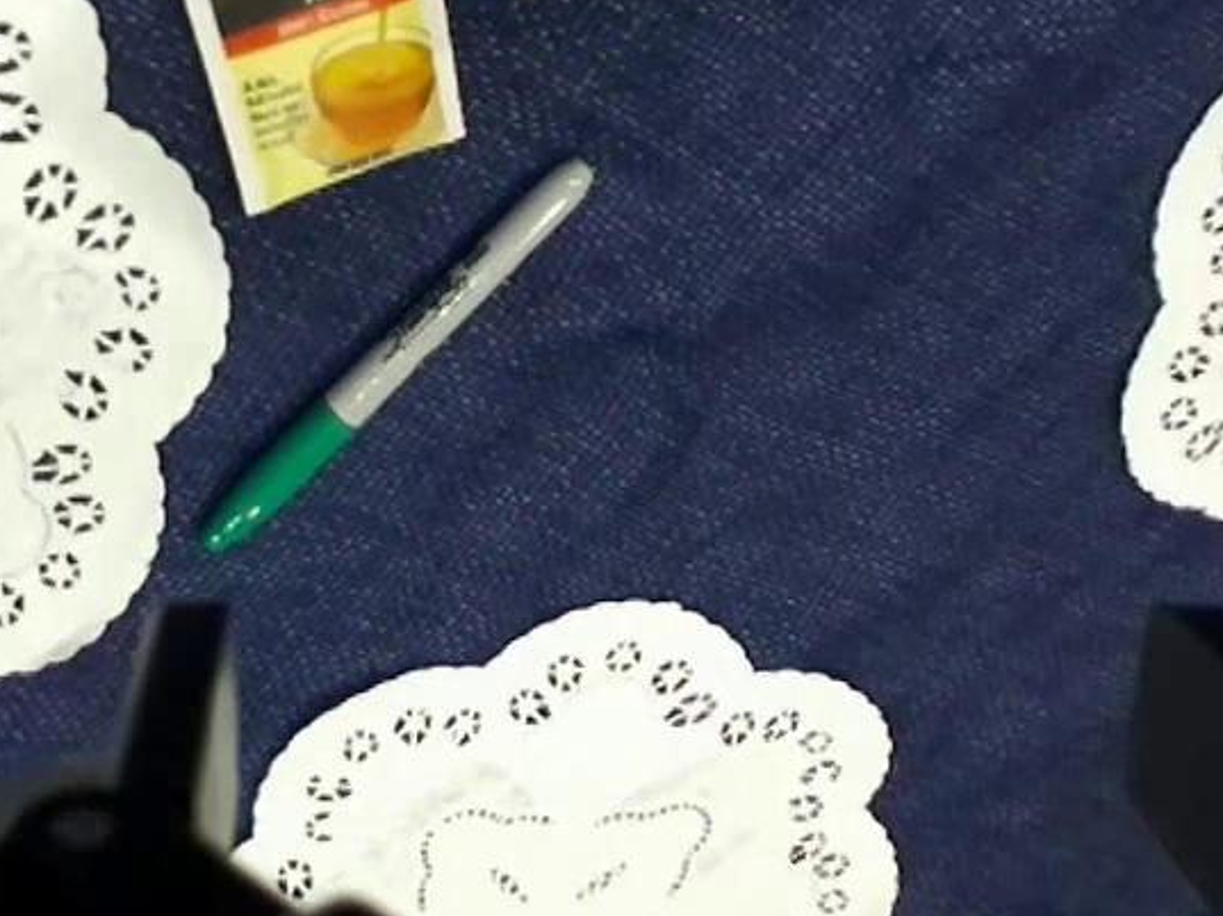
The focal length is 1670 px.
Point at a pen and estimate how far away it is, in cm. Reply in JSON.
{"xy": [324, 427], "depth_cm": 41.3}
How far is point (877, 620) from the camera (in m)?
0.509
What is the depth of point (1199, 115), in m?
0.440
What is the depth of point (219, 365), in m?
0.408
